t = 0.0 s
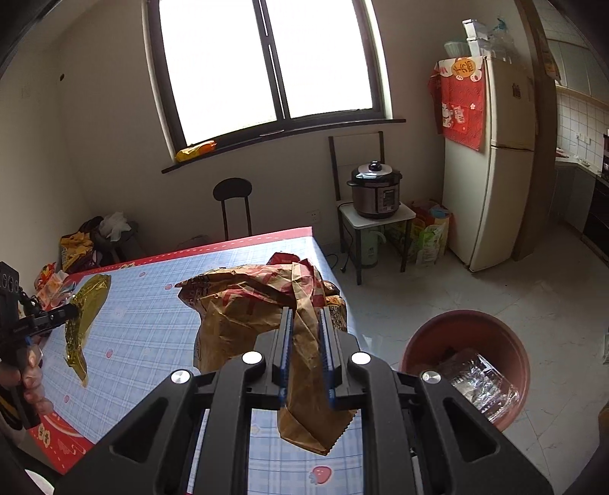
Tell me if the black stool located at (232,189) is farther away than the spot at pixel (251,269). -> Yes
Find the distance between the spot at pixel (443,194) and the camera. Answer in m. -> Approximately 1.437 m.
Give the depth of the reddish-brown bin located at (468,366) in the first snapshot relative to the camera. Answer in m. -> The depth is 0.330 m.
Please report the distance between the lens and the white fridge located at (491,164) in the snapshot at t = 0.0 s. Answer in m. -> That's 0.882 m.
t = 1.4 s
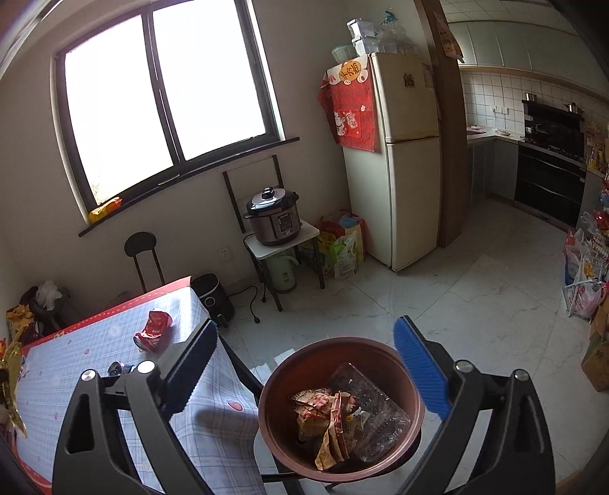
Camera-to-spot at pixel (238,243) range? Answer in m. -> That's 1.566 m.
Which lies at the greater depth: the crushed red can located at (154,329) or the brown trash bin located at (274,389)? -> That would be the crushed red can.
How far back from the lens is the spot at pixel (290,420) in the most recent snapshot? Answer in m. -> It's roughly 0.345 m from the lens.
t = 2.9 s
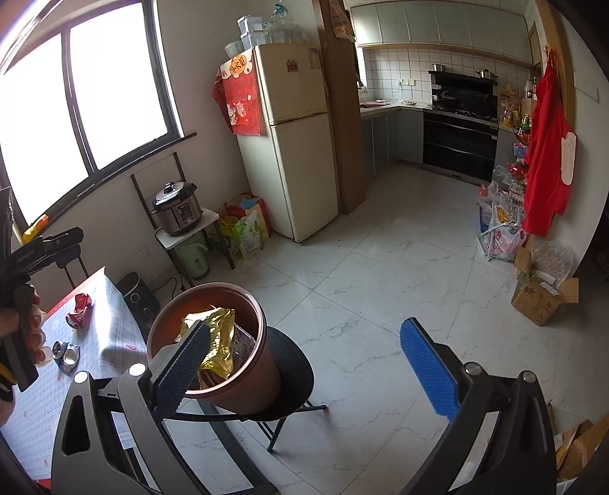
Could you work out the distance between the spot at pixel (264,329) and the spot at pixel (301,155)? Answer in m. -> Best guess: 1.250 m.
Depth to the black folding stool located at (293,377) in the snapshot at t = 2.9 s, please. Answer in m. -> Looks like 0.554 m.
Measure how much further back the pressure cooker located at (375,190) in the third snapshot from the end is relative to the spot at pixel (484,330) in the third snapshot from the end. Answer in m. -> Around 0.778 m deeper.
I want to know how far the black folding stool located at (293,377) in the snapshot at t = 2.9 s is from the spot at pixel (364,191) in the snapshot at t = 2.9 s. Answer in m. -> Roughly 1.777 m.
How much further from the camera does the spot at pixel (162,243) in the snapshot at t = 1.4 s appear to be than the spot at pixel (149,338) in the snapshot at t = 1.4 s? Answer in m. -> Close to 0.922 m.
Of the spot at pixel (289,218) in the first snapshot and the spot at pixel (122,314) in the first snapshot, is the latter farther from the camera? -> No
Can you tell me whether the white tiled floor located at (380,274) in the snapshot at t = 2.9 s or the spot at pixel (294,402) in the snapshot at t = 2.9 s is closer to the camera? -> It looks like the spot at pixel (294,402) in the snapshot at t = 2.9 s is nearer.
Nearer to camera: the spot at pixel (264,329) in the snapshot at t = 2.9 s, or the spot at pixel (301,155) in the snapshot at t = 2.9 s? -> The spot at pixel (264,329) in the snapshot at t = 2.9 s, by the look of it.
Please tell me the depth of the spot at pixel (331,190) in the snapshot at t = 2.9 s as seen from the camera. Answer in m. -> Close to 1.720 m.
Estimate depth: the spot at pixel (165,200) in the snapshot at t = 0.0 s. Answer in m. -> 1.317 m or so.
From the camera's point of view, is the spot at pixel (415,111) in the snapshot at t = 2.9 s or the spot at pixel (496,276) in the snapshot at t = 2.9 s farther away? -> The spot at pixel (415,111) in the snapshot at t = 2.9 s, it's more distant.
